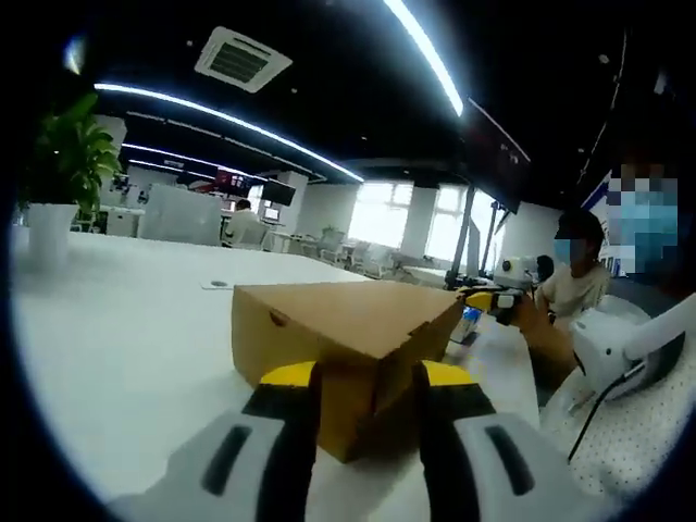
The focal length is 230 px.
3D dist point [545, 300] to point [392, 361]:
121 centimeters
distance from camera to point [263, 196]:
313 centimeters
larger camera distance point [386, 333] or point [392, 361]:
point [386, 333]
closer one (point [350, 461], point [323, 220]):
point [350, 461]
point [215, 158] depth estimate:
437 centimeters
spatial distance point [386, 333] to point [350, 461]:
11 centimeters
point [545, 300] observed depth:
90 centimeters
